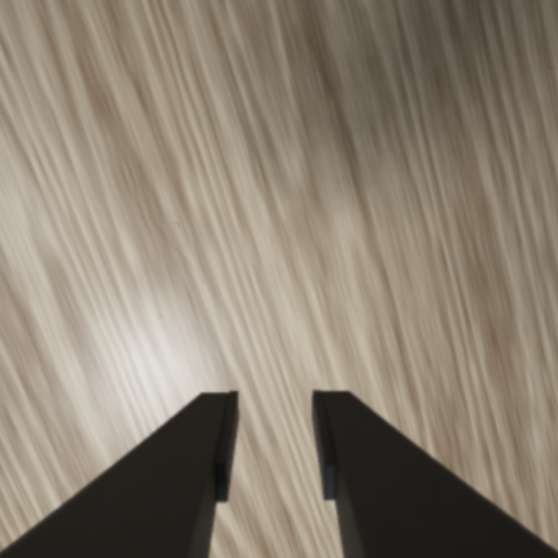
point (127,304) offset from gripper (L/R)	6cm left.
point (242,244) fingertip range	11cm.
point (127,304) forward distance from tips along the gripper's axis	10cm.
